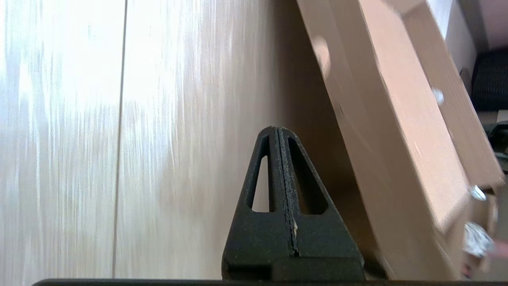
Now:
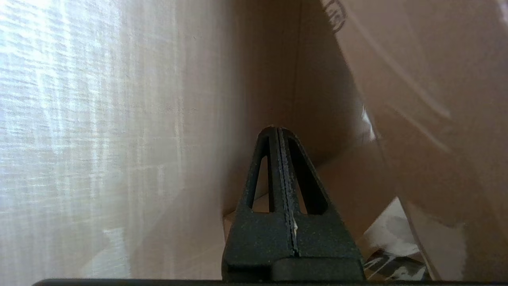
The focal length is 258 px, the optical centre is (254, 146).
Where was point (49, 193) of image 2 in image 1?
[170, 197]
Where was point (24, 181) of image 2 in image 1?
[161, 190]
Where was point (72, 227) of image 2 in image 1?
[179, 218]
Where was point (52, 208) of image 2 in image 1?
[171, 206]
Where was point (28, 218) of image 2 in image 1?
[161, 210]
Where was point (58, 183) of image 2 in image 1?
[174, 191]
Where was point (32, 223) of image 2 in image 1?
[163, 214]
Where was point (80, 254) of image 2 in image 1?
[183, 234]
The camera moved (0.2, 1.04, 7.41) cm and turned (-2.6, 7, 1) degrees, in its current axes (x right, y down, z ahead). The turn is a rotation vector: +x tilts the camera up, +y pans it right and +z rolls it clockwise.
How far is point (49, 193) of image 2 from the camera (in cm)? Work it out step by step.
Match in image 1: (170, 197)
Lens distortion: small
With the camera's turn undone = (170, 197) rotated by (2.6, -7, -1) degrees = (135, 189)
Disparity in x = 135 - 49 = 86 px
Pixels from centre = 135 - 254 = -119 px
Depth = (focal length * move right - pixels from centre * move ahead) / disparity = (258 * 0.2 - (-119) * 7.41) / 86 = (51.6 - (-881.79)) / 86 = 933.39 / 86 = 10.9 cm
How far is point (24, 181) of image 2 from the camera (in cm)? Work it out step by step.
Match in image 1: (161, 190)
Lens distortion: small
With the camera's turn undone = (161, 190) rotated by (2.6, -7, -1) degrees = (125, 182)
Disparity in x = 125 - 24 = 101 px
Pixels from centre = 125 - 254 = -129 px
Depth = (focal length * move right - pixels from centre * move ahead) / disparity = (258 * 0.2 - (-129) * 7.41) / 101 = (51.6 - (-955.89)) / 101 = 1007.49 / 101 = 10.0 cm
